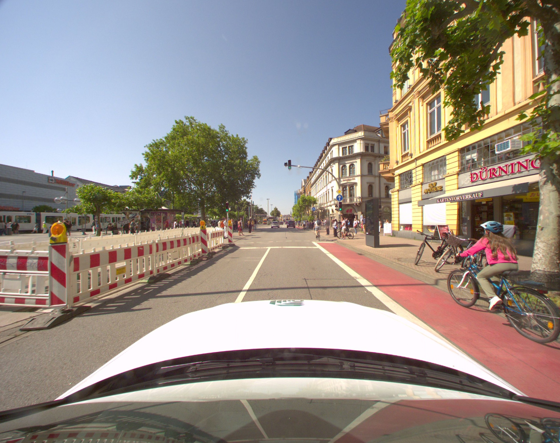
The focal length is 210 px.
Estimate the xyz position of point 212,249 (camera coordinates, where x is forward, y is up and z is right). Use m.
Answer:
(10.40, -1.43, -3.55)

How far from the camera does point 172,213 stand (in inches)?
1016

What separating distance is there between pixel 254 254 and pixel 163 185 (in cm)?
2502

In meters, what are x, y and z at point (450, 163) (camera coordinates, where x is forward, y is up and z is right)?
(11.71, 3.11, 9.31)

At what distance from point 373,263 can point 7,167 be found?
81.7 metres

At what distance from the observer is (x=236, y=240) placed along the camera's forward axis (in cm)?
1634

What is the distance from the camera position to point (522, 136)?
3.92 meters

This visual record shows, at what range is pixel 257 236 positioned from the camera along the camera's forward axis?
2012 cm

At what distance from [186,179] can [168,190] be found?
10598 millimetres

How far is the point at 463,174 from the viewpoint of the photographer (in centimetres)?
1088

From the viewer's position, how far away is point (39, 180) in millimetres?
56715

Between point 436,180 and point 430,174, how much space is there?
161cm

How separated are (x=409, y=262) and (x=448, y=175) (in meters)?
7.88

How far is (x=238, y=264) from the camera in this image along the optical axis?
297 inches

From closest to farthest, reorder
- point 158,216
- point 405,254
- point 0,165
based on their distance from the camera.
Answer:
point 405,254 < point 158,216 < point 0,165

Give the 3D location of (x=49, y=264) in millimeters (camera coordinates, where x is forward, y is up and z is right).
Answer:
(3886, -808, -4349)

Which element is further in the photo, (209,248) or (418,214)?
(418,214)

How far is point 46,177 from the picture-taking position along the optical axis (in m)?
58.4

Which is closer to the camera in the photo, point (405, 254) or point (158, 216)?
point (405, 254)

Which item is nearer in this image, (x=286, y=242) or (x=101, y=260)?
(x=101, y=260)

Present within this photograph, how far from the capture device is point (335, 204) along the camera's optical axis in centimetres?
3833

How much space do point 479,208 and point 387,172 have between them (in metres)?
8.90

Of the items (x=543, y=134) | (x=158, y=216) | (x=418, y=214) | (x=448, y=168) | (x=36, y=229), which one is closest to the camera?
(x=543, y=134)
